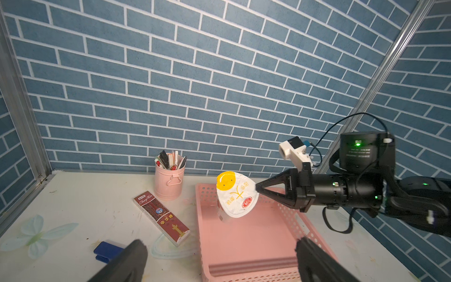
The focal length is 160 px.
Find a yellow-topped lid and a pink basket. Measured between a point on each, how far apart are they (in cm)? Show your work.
Yellow-topped lid: pixel (235, 195), depth ≈ 30.7 cm
Pink basket: pixel (243, 239), depth ≈ 46.0 cm
Gap across the image ≈ 16.5 cm
Depth gap = 46.0 − 30.7 = 15.3 cm
Distance = √(gap across the image² + depth gap²) = √(16.5² + 15.3²) = 22.5 cm
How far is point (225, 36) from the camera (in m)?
0.472
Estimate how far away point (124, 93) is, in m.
0.484
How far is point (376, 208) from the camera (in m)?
0.252
